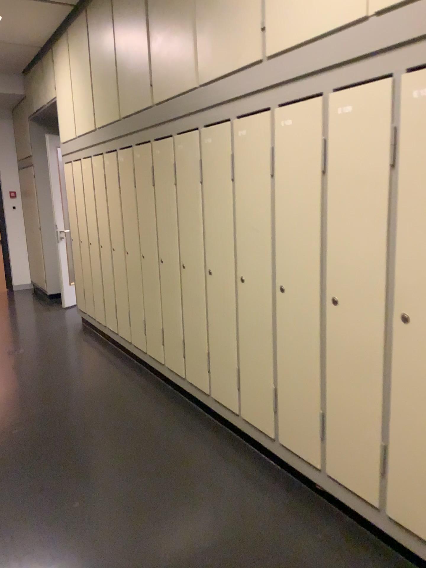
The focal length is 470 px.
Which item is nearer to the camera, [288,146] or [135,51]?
[288,146]

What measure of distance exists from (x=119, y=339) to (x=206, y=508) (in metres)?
2.36

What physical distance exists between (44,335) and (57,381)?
4.39ft

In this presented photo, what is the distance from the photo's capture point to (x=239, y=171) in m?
2.32

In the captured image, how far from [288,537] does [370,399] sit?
2.24 feet

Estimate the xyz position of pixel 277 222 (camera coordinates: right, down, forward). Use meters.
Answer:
(0.30, -0.25, 2.12)

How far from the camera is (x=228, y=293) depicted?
254 cm

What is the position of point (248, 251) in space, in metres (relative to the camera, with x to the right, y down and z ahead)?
(0.18, -0.13, 2.34)

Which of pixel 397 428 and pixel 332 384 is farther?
pixel 332 384

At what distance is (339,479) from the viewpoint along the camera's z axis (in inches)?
78.3

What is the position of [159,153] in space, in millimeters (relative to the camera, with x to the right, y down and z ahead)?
(-347, -826, 3107)

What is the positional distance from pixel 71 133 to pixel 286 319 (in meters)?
3.52

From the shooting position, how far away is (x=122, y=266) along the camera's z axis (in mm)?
3955

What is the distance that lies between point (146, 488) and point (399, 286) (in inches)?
60.0

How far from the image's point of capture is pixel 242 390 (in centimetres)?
256

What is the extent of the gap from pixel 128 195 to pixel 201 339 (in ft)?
4.61

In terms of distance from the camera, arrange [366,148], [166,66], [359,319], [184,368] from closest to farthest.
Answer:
1. [366,148]
2. [359,319]
3. [166,66]
4. [184,368]

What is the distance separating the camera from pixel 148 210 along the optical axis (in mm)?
3342

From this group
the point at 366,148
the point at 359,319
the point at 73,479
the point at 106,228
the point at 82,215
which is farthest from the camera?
the point at 82,215

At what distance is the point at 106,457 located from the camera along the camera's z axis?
2547 mm

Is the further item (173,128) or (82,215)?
(82,215)

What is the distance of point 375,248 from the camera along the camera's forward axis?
1.68m

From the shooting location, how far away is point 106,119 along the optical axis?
3.79 meters
